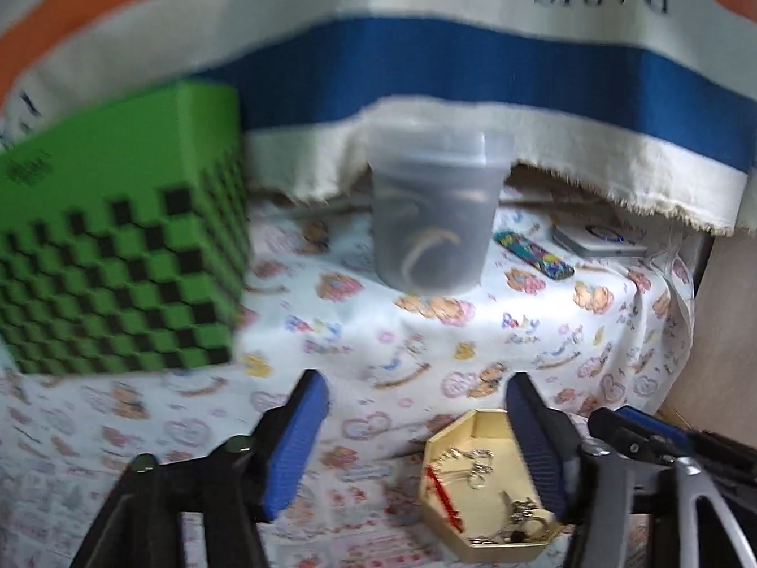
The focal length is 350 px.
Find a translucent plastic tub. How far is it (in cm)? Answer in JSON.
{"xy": [438, 180], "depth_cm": 18.3}
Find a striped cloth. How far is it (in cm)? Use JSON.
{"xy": [617, 37], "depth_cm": 16.6}
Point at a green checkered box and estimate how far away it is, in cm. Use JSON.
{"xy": [155, 287], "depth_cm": 12.2}
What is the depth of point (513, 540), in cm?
19.0
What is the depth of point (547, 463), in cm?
7.9
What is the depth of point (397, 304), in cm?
20.7
